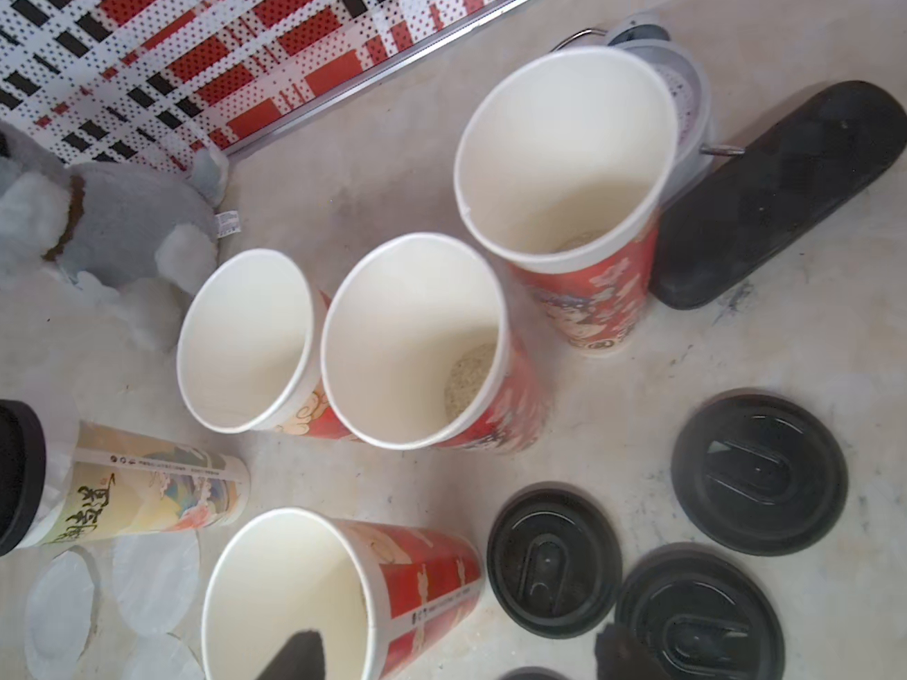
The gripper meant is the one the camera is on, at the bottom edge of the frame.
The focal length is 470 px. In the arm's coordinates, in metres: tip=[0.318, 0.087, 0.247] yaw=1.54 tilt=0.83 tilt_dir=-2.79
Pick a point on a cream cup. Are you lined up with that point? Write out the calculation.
Cream cup: pixel (143, 485)
Where the gripper would land, going straight down: (589, 594)
Gap right in the picture ≈ -0.294 m
Gap up in the picture ≈ 0.063 m
Picture right, in the arm's axes = (cos(yaw), sin(yaw)) = (cos(1.54), sin(1.54)) = (0.031, 1.000)
Picture up, in the arm's axes = (-sin(yaw), cos(yaw)) = (-1.000, 0.031)
Move = gap right · picture right + gap up · picture up = -0.294 · (0.031, 1.000) + 0.063 · (-1.000, 0.031) = (-0.072, -0.292) m
Target = tip + move = (0.318, 0.087) + (-0.072, -0.292) = (0.246, -0.205) m
Distance to move = √((-0.072)² + (-0.292)²) = 0.301 m
Lined up (within 0.02 m)? 0.301 ≥ 0.02, so no
